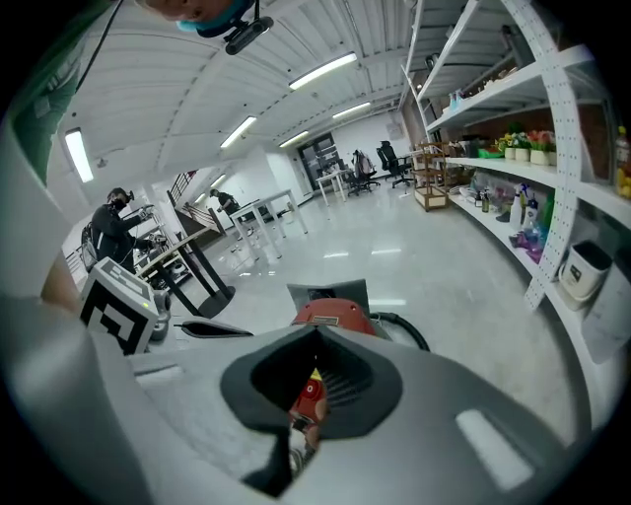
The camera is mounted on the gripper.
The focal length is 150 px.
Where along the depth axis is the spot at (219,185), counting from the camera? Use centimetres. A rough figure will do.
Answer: Around 517 centimetres.
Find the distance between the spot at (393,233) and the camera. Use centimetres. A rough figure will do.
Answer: 141 centimetres.
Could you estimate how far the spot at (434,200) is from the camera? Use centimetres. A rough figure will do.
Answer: 145 centimetres.
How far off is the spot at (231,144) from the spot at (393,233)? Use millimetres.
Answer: roughly 4964 millimetres
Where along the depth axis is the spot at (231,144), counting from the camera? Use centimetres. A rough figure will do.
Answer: I'd estimate 347 centimetres.
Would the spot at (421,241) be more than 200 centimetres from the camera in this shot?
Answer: No.
